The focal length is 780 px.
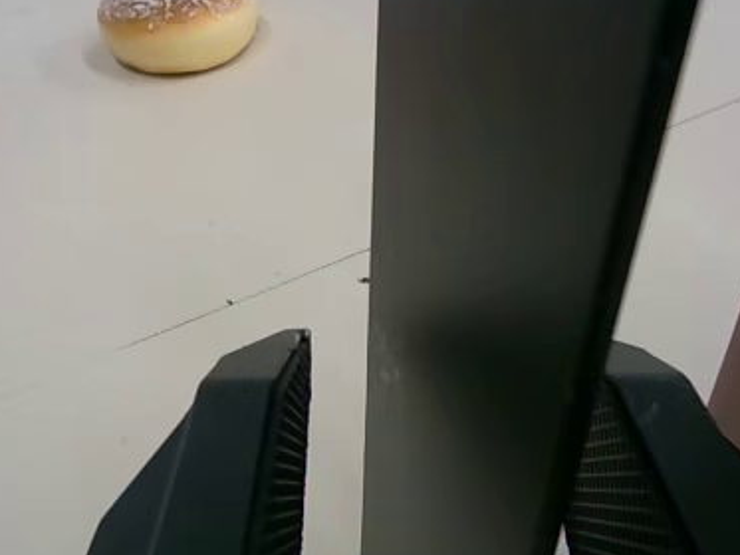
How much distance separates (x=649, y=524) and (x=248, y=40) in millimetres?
382

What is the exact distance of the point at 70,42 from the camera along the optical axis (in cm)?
43.3

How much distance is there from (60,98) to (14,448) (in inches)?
9.01

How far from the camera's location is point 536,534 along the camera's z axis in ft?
0.23

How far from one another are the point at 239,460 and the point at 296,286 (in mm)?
179

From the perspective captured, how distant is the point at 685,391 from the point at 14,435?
0.18 m

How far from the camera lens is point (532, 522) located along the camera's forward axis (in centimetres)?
7.0

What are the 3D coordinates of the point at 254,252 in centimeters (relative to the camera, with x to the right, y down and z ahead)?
(-3.9, -0.8, 26.0)

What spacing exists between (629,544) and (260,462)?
0.03 meters

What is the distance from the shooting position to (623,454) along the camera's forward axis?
71mm

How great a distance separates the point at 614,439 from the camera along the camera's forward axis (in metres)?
0.07

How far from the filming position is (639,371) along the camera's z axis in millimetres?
79

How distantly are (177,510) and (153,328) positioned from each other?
0.18 meters

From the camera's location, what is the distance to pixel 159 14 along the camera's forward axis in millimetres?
377

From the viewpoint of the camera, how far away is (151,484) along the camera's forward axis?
0.07m

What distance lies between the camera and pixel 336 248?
25.8cm

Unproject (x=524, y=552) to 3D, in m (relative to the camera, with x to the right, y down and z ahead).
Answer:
(0.014, 0.026, 0.073)

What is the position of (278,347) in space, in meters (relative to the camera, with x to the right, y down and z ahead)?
(-0.010, 0.008, 0.087)
